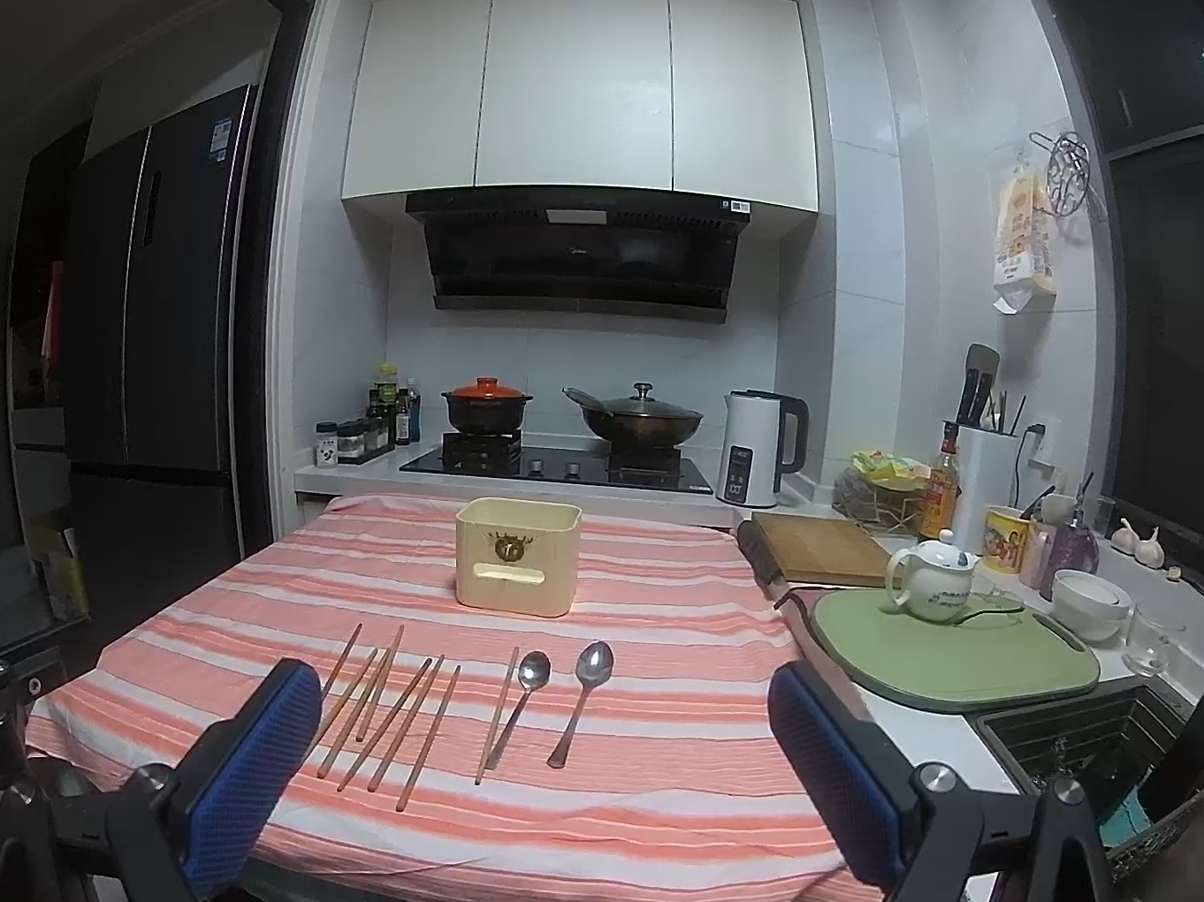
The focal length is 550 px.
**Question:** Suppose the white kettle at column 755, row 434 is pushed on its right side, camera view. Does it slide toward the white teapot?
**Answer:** no

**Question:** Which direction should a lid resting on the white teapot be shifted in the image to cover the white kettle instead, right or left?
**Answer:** left

